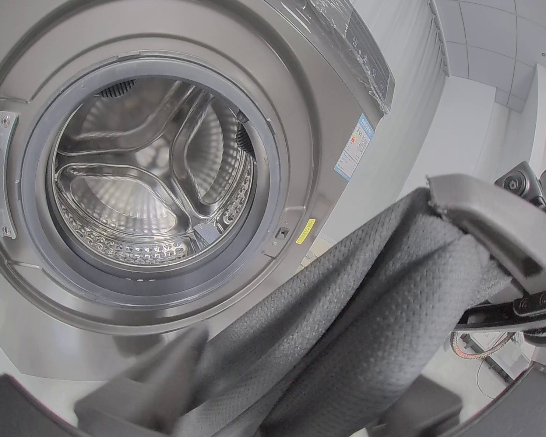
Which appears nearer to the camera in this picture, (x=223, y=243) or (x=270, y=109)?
(x=270, y=109)

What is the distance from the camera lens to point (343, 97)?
0.245m

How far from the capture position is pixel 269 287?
38.3 centimetres

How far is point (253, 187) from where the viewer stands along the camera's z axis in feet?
1.015

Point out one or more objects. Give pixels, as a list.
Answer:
- grey garment (353, 324)

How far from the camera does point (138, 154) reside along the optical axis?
0.369 m

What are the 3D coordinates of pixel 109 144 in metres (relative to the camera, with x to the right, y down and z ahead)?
(-0.358, -0.167, 0.322)

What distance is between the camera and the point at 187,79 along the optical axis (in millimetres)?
143

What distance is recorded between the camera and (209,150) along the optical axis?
0.482m

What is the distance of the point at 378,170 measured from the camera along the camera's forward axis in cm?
147.3

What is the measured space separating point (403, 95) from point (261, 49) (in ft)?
5.579

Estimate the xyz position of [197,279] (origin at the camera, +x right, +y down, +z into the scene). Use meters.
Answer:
(-0.127, 0.103, 0.297)

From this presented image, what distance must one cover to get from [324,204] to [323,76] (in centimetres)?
21.2

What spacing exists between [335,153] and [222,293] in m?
0.309

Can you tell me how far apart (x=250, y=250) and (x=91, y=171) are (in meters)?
0.411

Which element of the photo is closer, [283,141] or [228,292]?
[283,141]

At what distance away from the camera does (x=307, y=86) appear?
210mm
